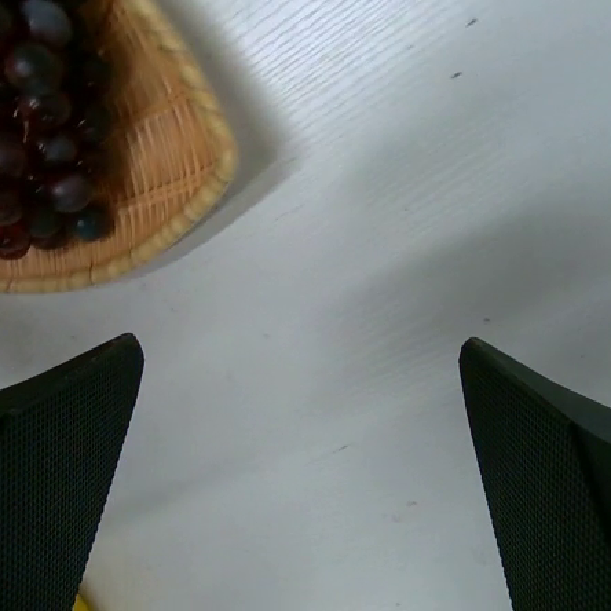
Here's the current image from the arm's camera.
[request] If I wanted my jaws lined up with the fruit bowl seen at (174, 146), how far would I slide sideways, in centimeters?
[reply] 6.6 cm left.
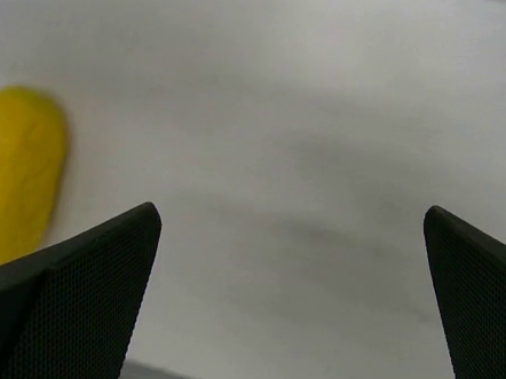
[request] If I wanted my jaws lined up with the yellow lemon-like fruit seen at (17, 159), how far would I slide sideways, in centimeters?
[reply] 15.6 cm left.
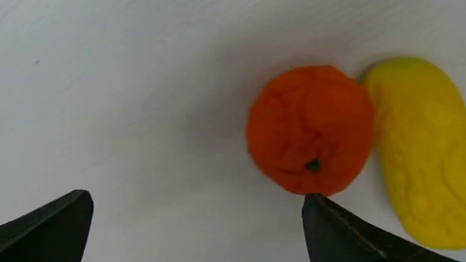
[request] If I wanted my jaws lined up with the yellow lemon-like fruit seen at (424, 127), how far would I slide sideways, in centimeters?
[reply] 10.8 cm right.
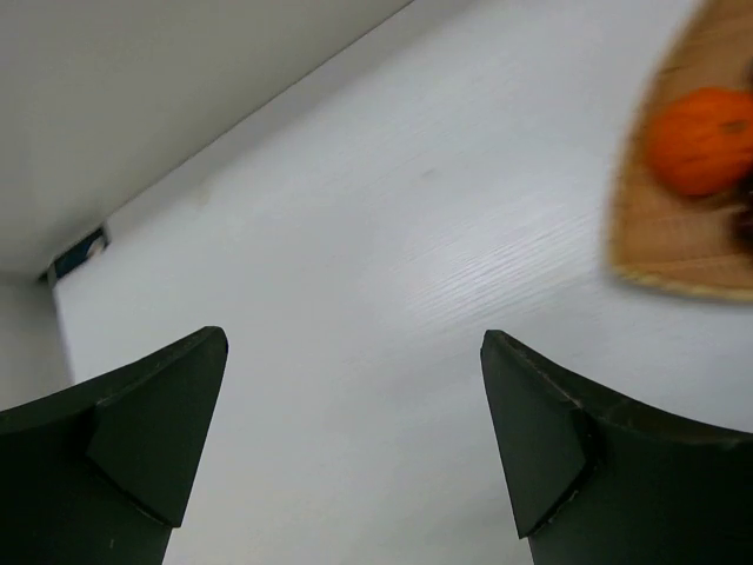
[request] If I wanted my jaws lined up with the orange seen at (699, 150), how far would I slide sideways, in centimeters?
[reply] 20.6 cm right.
